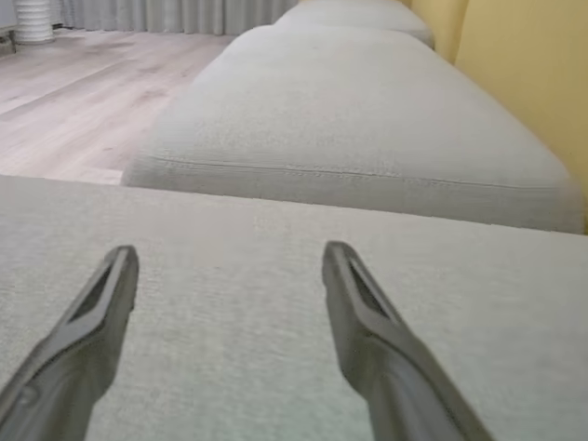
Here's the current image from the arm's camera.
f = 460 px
Of the point at (55, 80) and the point at (545, 355), the more distant from the viewpoint is the point at (55, 80).
Comparing how far the point at (434, 67) and the point at (438, 92) are from the camera, the farther is the point at (434, 67).
A string stretched from the point at (348, 429) to the point at (545, 355) would measure 11.3 cm.
